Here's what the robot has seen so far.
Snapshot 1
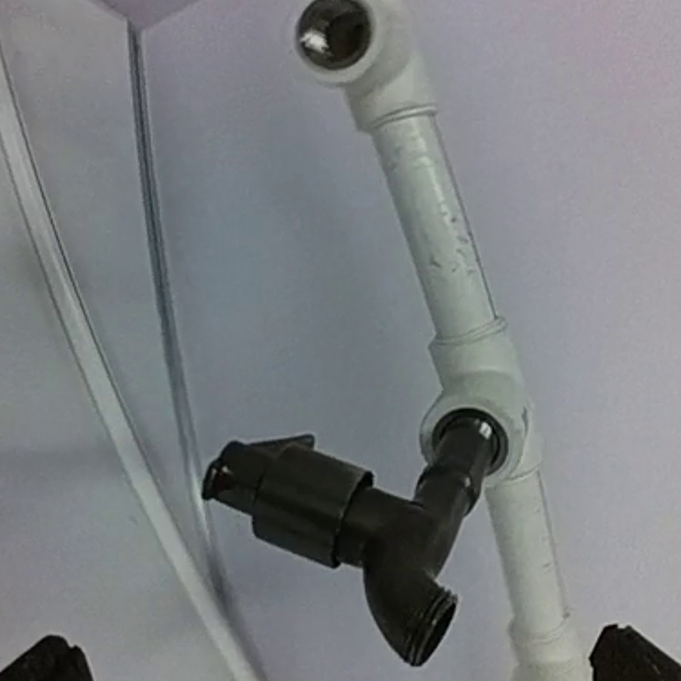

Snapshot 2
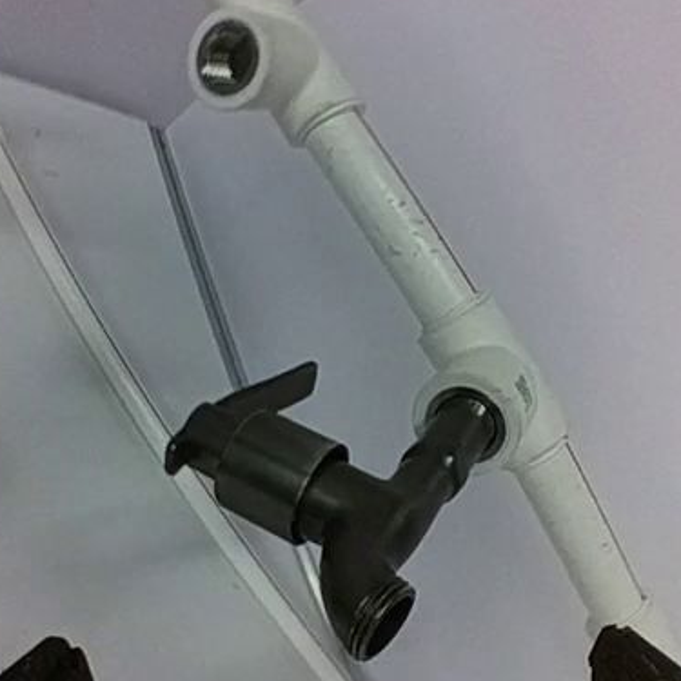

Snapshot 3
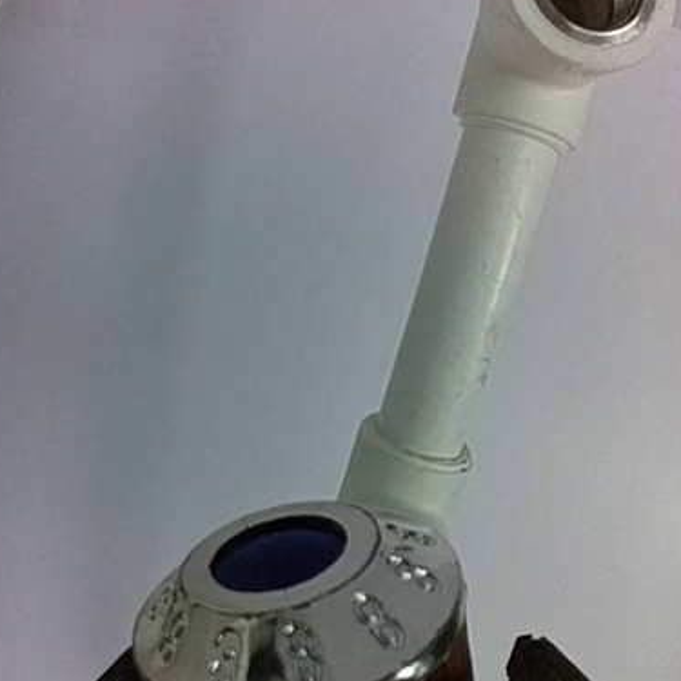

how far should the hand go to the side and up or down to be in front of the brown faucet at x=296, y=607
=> left: 7 mm, then up: 32 mm
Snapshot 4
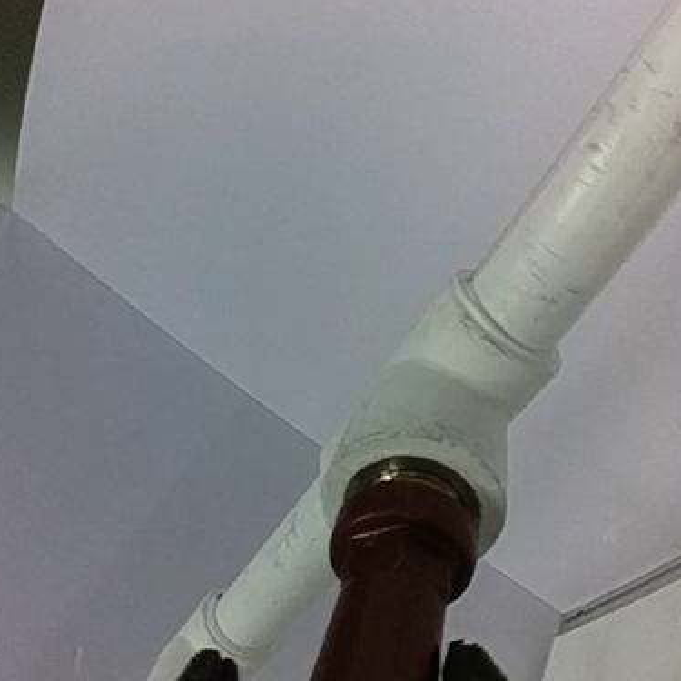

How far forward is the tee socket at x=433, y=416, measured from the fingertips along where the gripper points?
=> approximately 44 mm
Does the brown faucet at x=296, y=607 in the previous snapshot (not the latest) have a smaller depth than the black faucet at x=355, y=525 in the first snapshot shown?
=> yes
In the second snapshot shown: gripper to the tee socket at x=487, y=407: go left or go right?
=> right
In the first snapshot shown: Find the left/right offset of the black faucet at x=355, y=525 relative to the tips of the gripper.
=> right: 3 mm
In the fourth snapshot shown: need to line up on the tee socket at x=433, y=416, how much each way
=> right: 17 mm, then up: 23 mm
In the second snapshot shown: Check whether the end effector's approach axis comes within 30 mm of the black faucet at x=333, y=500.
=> yes
